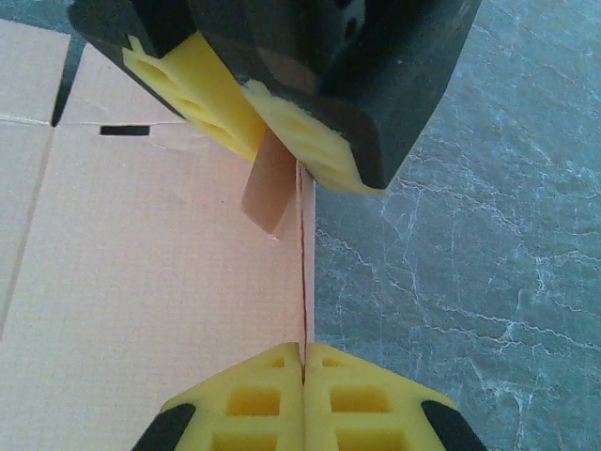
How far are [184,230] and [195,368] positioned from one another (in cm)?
5.0

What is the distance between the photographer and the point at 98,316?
0.416ft

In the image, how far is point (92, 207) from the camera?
14.0 centimetres

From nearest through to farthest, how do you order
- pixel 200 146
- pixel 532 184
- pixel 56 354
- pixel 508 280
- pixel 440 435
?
pixel 440 435, pixel 56 354, pixel 200 146, pixel 508 280, pixel 532 184

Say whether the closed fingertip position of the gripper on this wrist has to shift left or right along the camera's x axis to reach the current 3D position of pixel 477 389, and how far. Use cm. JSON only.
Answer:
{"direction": "right", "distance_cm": 7.7}

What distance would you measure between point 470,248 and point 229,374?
0.15 metres

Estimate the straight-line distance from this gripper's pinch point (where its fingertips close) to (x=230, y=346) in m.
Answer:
0.04

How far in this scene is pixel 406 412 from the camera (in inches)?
2.39

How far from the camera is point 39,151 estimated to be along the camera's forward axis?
0.477ft

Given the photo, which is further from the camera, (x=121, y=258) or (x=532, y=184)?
(x=532, y=184)

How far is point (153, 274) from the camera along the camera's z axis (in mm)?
133

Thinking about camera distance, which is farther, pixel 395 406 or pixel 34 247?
pixel 34 247

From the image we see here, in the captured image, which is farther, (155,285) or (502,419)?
(502,419)

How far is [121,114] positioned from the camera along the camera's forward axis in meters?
0.15

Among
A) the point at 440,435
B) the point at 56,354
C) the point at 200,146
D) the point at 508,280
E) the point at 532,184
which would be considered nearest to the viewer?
the point at 440,435

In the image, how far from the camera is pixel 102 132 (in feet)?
0.50

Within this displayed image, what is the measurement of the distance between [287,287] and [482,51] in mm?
229

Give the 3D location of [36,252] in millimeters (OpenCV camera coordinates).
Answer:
(-98, 11, 133)

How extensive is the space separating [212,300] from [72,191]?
7.1 cm

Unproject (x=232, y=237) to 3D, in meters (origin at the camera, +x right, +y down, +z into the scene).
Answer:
(-0.027, 0.006, 0.139)

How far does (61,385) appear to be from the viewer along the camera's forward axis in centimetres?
11.9

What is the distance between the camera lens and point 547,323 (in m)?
0.18

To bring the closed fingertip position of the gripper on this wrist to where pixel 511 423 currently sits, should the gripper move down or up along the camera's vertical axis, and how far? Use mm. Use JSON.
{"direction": "down", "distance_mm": 53}

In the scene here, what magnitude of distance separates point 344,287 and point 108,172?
0.357 ft

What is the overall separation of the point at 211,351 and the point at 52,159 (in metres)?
0.10

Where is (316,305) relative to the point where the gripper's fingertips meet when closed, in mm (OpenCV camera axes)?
(5, 0, 64)

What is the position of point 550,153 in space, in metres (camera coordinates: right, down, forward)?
(0.158, -0.044, 0.234)
